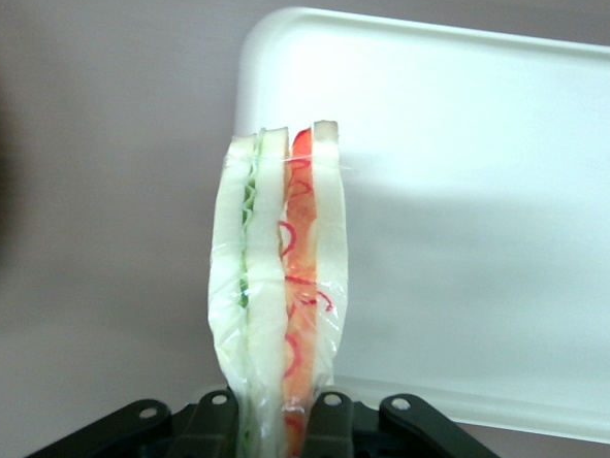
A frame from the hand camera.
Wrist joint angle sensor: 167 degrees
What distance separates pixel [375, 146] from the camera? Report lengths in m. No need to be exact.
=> ~0.26 meters
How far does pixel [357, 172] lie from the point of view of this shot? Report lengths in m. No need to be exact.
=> ~0.27 meters
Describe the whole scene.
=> A sandwich in clear wrapping, with white bread and green and orange-red layers, stands upright between two black gripper fingers at the bottom of the view. Behind it to the right is a large, empty white tray with rounded corners. The surface around it is plain grey, with a dark shadowy patch at the left edge.
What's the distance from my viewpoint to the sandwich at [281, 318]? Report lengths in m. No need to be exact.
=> ~0.12 meters
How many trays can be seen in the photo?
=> There is one tray.
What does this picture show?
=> A black gripper holds a wrapped sandwich in front of a white tray on a grey surface.
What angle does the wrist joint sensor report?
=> 167 degrees
